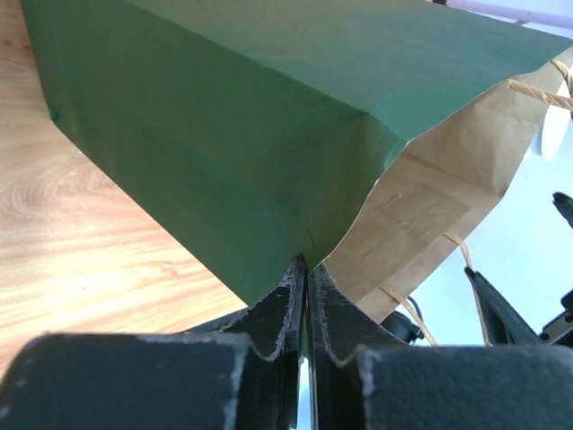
* **farther from camera (the spot at (66, 251) vs the spot at (186, 119)):** the spot at (66, 251)
* **the spot at (327, 179) depth value:** 11 cm
* **line length the spot at (257, 207) to the spot at (42, 51):** 21 cm
* **the spot at (42, 51) depth estimate:** 25 cm
